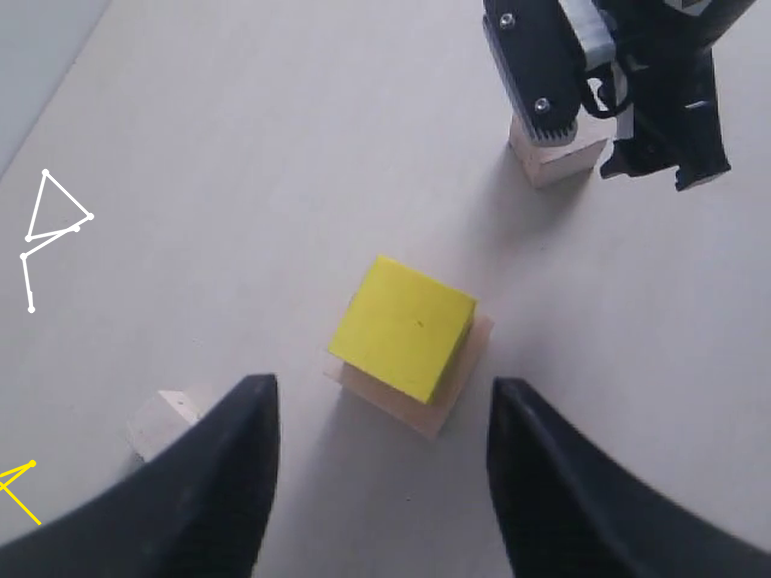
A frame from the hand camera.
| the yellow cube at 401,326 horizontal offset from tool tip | right: 0.3 inches |
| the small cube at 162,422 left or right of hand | left |
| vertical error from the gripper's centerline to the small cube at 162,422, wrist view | down: 7.0 inches |
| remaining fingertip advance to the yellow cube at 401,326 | 6.9 inches |
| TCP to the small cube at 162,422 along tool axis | 9.8 inches |
